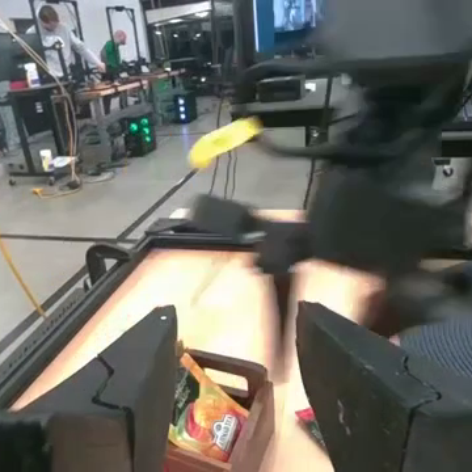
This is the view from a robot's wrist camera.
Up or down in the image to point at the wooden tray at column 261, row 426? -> down
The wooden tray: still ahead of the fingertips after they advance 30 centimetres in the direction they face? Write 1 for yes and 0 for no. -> 0
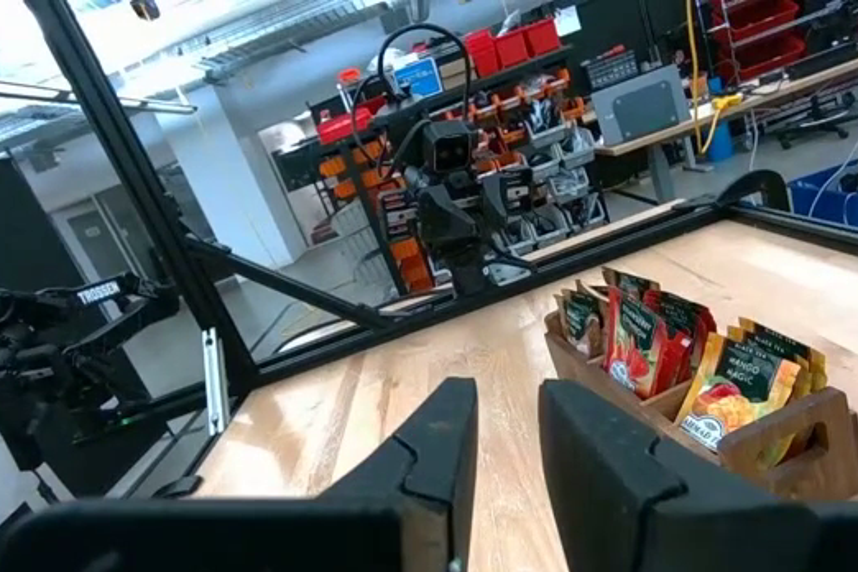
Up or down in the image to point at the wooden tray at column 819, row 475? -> down
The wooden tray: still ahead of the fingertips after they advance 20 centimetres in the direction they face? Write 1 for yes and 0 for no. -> 0
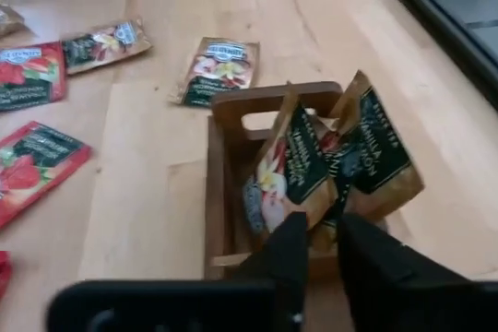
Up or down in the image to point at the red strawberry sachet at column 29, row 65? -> up
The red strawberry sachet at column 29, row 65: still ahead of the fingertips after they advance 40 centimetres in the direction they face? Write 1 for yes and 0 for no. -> 0
